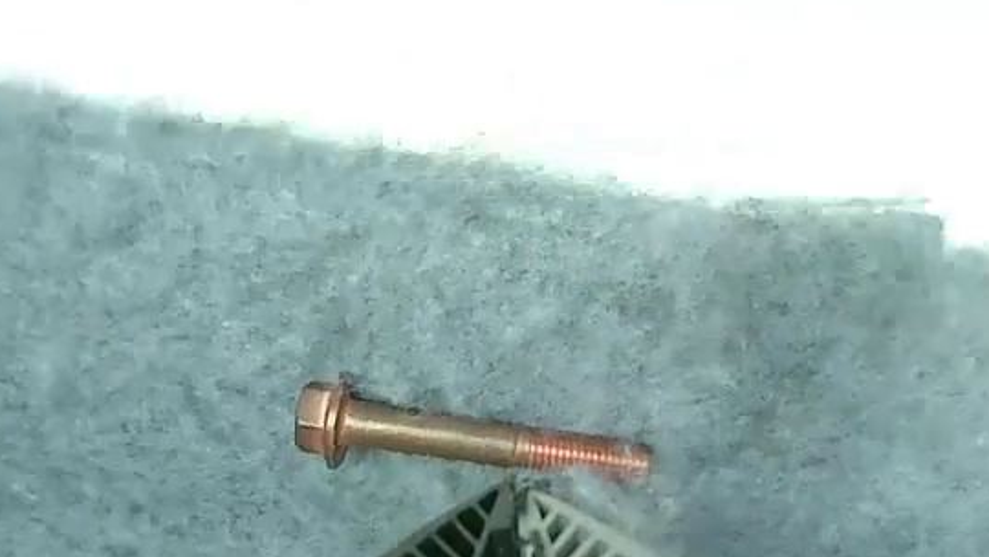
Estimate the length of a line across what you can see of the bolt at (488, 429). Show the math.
True span: about 6.6 cm
Edge pixels: (294, 421), (605, 435)
Span in pixels = sqrt((605 - 294)^2 + (435 - 421)^2) = 311 px
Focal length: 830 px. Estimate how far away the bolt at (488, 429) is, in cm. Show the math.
Distance from the camera = focal length * true span / span in pixels = 830 * 6.6 / 311 = 17.6 cm
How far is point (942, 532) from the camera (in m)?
0.184
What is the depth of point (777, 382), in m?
0.169
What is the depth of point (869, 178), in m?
0.148
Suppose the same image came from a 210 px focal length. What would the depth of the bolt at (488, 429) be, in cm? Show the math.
Distance from the camera = focal length * true span / span in pixels = 210 * 6.6 / 311 = 4.5 cm
